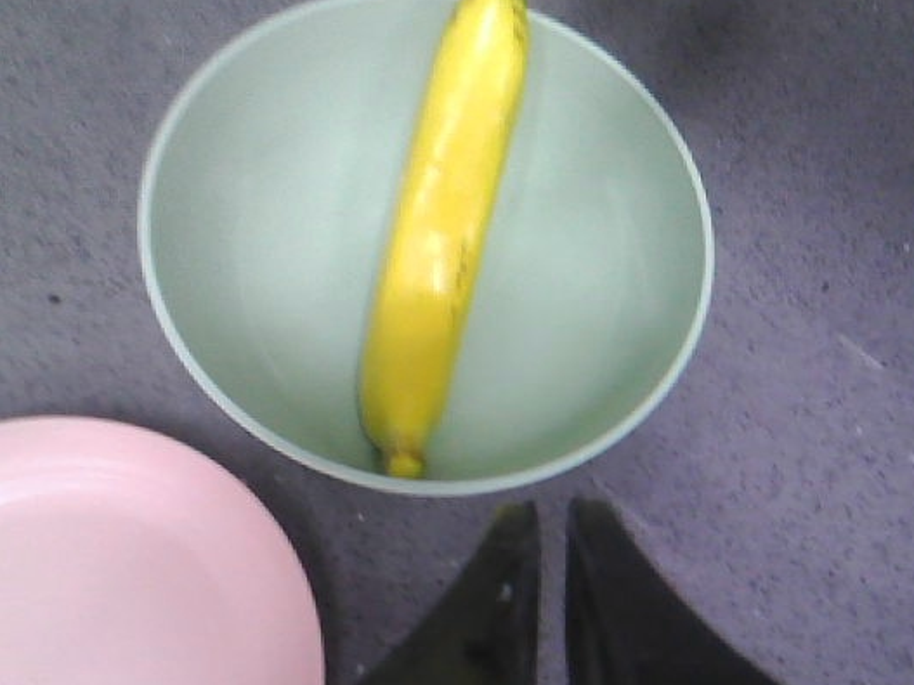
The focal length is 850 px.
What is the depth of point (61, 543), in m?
0.312
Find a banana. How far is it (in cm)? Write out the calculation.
Position in the image: (444, 224)
Edges: (395, 213), (485, 236)
Size in pixels = √((485 − 395)² + (236 − 213)²) = 93 px
True size ≈ 3.6 cm
Distance = focal length × true size / size in pixels = 850 × 3.6 / 93 = 32.9 cm
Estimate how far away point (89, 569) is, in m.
0.311
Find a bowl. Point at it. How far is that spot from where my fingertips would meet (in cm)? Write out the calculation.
Where the fingertips would meet: at (549, 605), depth ≈ 11.6 cm
Bowl: at (259, 208), depth ≈ 33.8 cm
Forward = object depth − fingertip depth = 33.8 − 11.6 = 22.2 cm
Right of the fingertips ≈ -11.5 cm
Down from the fingertips ≈ -9.3 cm
Straight-line distance = √(forward² + right² + down²) = √(22.2² + (-11.5)² + (-9.3)²) = 26.7 cm
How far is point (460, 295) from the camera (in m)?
0.334
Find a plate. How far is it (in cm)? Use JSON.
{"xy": [118, 625], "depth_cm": 30.7}
